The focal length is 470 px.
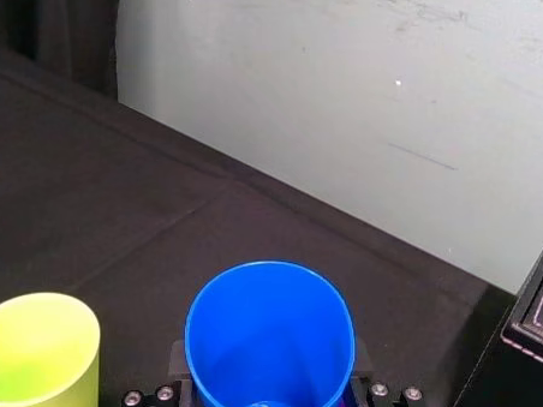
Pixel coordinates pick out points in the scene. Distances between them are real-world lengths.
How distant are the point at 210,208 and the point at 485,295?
248mm

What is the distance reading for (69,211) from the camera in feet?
1.38

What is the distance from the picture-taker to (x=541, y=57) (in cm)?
54.4

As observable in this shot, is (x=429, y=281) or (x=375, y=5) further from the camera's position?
(x=375, y=5)

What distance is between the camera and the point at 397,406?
15.4 centimetres

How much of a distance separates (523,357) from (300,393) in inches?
4.81

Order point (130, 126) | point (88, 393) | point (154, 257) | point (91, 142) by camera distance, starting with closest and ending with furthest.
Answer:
point (88, 393) → point (154, 257) → point (91, 142) → point (130, 126)

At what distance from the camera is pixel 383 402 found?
15.4 cm

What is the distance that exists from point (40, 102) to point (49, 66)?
1.053 ft

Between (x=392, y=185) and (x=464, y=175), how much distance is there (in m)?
0.11

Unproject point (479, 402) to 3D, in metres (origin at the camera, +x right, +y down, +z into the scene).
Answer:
(0.118, 0.114, 0.275)

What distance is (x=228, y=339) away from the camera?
0.19 m

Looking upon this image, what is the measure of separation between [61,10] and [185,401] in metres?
0.84

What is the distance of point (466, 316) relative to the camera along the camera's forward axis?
0.38 metres

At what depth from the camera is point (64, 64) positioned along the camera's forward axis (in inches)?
33.69

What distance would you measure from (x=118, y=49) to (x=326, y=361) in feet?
3.14

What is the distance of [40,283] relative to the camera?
34.7 cm

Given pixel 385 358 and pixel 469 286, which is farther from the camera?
pixel 469 286

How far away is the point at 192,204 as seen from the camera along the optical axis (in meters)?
0.45

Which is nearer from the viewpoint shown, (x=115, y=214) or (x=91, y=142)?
(x=115, y=214)

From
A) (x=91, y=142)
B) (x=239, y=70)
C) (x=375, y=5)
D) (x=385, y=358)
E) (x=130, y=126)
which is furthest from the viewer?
(x=239, y=70)

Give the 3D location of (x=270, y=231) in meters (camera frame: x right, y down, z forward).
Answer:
(-0.001, 0.025, 0.431)

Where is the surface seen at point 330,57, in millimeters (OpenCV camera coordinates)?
(86, -214, 699)
